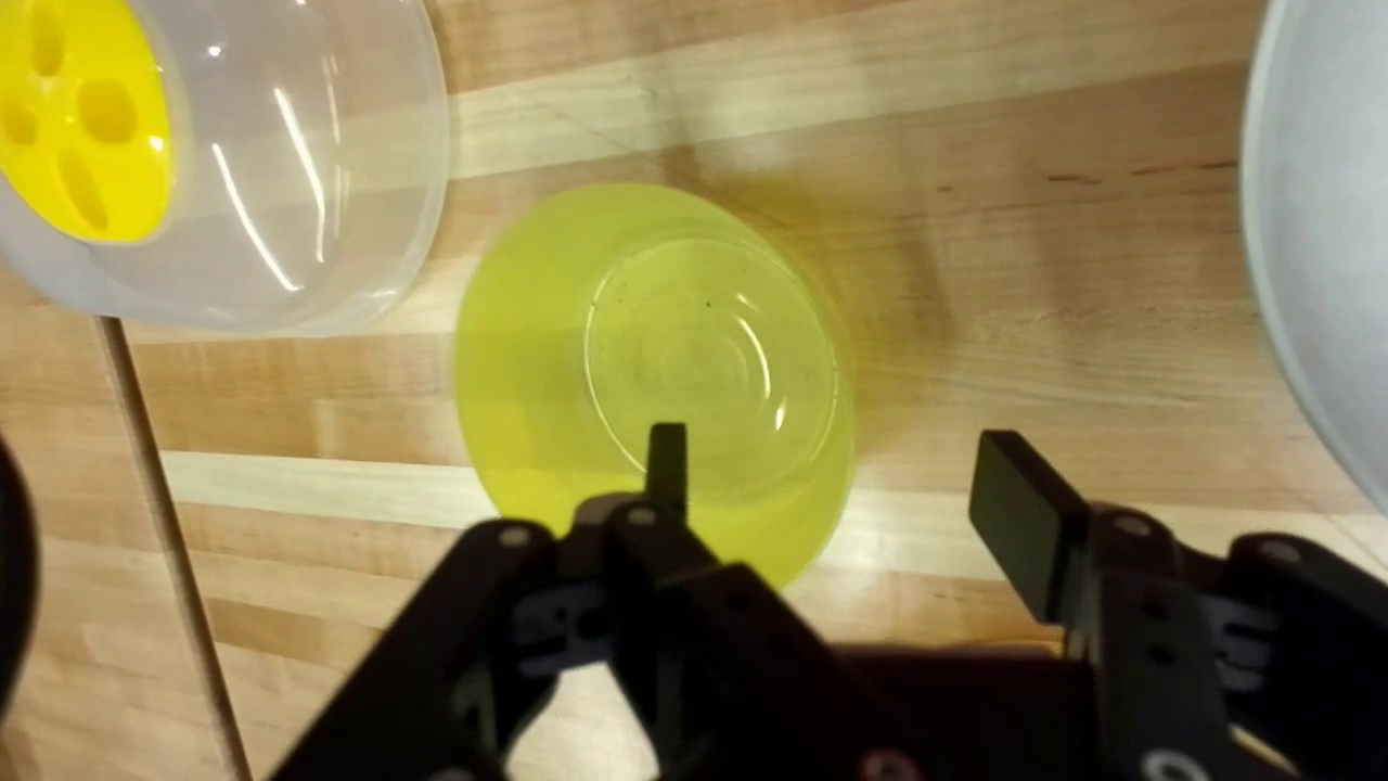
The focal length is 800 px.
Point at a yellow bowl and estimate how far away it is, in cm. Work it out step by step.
Pixel: (643, 318)
Edge pixels: (458, 323), (852, 418)
Apparent span = √((852 − 458)² + (418 − 323)²) = 405 px
Actual span ≈ 12.6 cm
Distance = focal length × actual span ÷ apparent span = 800 × 12.6 ÷ 405 = 24.9 cm
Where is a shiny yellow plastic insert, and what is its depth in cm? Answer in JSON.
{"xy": [84, 110], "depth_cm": 26.2}
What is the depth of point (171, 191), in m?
0.261
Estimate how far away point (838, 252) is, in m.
0.222
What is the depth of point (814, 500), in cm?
24.0
